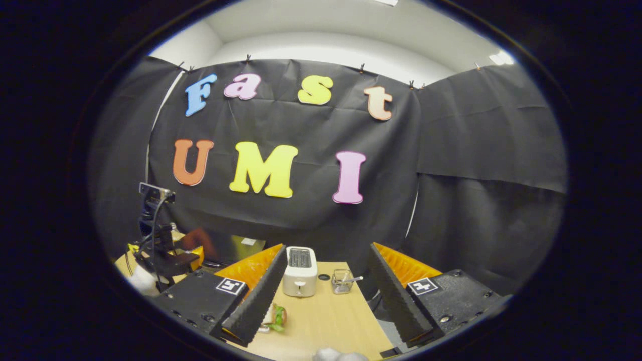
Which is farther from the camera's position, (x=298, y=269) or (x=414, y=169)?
(x=414, y=169)

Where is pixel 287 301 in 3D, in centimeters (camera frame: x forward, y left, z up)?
(43.6, 13.2, -50.1)

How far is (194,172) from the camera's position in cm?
71.2

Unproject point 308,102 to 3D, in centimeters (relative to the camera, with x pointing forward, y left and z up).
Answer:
(79.2, 7.9, 51.8)

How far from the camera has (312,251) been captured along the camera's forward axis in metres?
0.619

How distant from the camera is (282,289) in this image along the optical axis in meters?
0.502

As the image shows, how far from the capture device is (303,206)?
0.814m

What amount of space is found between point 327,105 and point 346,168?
0.427 meters

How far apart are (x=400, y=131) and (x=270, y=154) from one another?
30.93 inches

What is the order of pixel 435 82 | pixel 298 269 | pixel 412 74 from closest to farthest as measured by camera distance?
pixel 298 269 → pixel 435 82 → pixel 412 74

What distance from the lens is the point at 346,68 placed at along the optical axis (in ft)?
2.632

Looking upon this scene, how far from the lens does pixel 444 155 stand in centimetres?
68.0

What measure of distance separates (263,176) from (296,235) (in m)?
0.399

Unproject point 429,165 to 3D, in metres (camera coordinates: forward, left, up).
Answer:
(0.793, -0.627, 0.126)

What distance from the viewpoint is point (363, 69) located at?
815mm

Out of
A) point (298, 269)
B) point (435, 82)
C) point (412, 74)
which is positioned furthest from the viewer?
point (412, 74)

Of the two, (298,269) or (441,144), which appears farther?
(441,144)

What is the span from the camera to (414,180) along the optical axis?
2.896 ft

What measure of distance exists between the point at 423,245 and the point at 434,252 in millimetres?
98

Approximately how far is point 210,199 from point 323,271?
0.740 m

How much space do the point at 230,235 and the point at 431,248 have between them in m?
0.995

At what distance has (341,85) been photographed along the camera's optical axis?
0.814 metres
